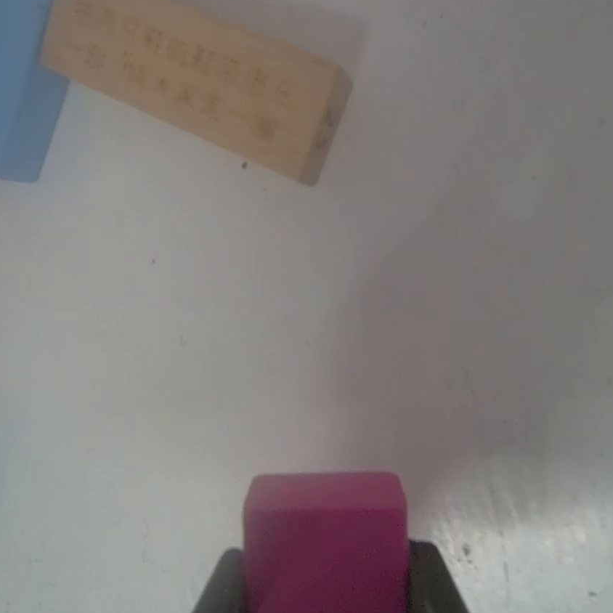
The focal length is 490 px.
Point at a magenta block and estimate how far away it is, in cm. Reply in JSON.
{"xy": [324, 524], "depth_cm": 7.9}
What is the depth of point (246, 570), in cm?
8.0
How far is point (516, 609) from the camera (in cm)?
11.0
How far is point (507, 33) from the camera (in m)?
0.097
